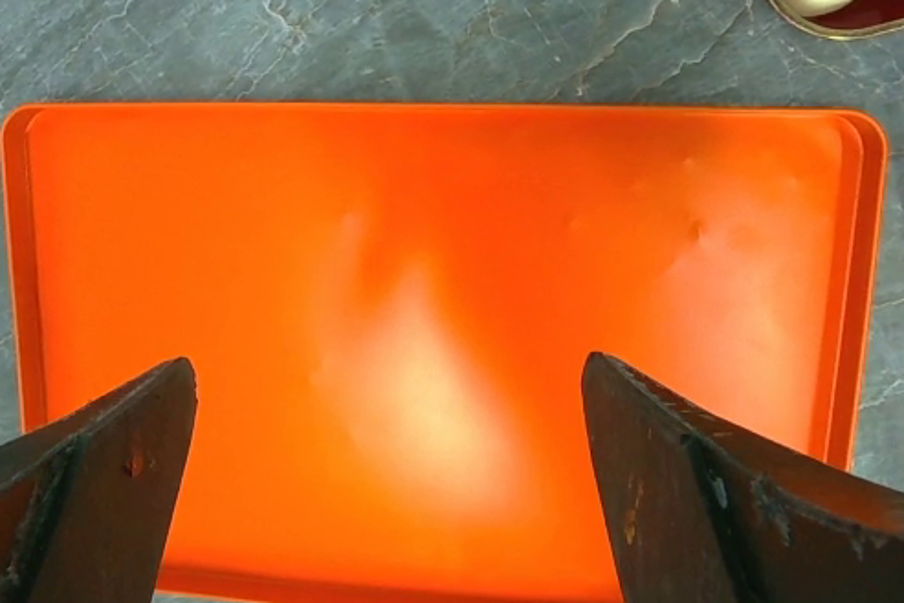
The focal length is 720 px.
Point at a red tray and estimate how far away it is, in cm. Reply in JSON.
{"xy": [387, 283], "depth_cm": 28.0}
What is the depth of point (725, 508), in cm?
8.6
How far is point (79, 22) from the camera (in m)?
0.281
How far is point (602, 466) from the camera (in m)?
0.134
